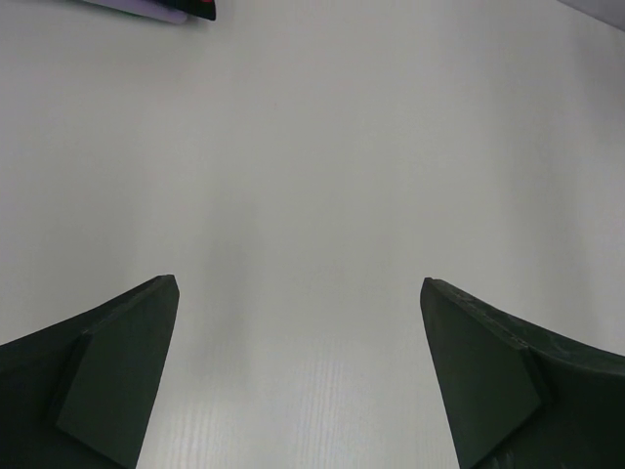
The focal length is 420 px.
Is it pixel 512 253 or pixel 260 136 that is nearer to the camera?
pixel 260 136

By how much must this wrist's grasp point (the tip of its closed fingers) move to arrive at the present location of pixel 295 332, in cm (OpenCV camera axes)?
(-0.8, 6.1, 19.2)

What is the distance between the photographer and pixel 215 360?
1.031 feet

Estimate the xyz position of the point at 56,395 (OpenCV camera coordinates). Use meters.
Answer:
(-0.048, 0.030, 0.077)

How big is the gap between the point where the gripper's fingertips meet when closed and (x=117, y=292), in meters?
0.205

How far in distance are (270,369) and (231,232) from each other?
113mm

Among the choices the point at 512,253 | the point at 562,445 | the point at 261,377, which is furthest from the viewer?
the point at 512,253

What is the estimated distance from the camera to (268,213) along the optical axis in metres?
0.359

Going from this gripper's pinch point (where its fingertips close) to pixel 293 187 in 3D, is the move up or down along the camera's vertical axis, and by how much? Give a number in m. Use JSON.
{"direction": "up", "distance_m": 0.061}

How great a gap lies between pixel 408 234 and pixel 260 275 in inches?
6.00

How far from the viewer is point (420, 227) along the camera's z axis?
41.3 cm

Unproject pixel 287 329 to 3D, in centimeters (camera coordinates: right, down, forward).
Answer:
(-2.0, 7.7, 33.9)

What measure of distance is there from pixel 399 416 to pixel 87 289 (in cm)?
26.7

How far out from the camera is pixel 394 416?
354mm

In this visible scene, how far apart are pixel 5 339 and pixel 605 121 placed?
2.317 ft

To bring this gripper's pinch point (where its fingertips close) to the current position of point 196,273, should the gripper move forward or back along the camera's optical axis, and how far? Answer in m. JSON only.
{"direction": "forward", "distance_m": 0.176}

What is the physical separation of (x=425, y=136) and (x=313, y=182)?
0.475ft

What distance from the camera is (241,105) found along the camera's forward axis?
37.6 cm

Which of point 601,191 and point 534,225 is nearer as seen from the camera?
point 534,225

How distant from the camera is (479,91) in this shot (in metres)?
0.493

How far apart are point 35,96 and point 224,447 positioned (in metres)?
0.298

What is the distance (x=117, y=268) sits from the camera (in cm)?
30.5

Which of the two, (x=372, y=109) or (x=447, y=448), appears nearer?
(x=447, y=448)

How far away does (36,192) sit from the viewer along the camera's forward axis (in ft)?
0.979

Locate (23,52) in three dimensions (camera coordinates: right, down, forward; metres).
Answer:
(-0.223, -0.141, 0.319)

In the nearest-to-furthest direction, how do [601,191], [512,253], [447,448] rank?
1. [447,448]
2. [512,253]
3. [601,191]

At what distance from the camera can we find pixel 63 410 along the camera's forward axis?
0.079 metres
